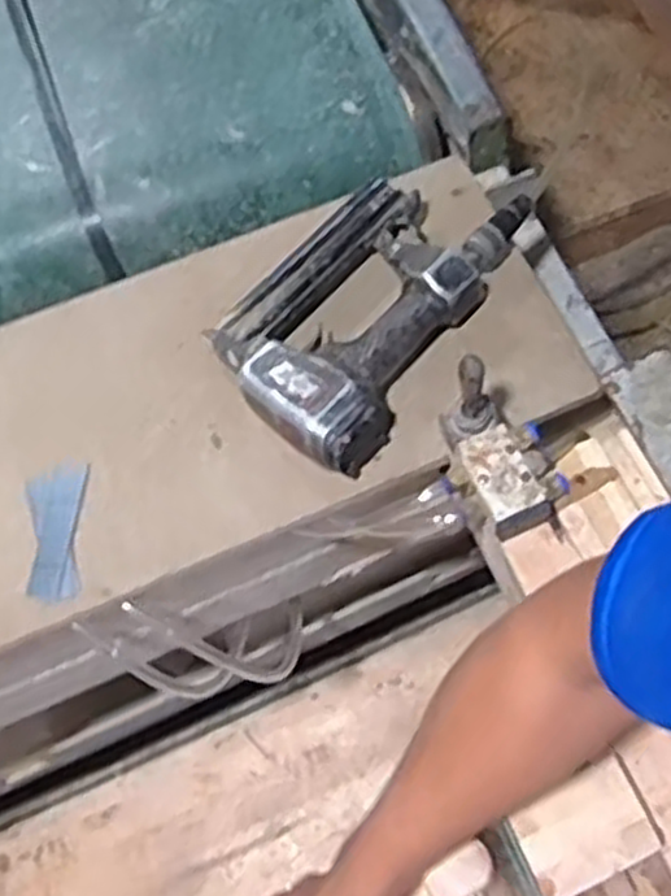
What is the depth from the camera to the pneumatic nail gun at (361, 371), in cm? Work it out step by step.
Edges: (531, 195), (302, 455)
Actual size across the line of sight ~ 27.8 cm
Size in pixels = sqrt((531 - 302)**2 + (455 - 195)**2) = 346 px
Focal length ~ 960 px
Distance = focal length * actual size / size in pixels = 960 * 27.8 / 346 = 77.1 cm
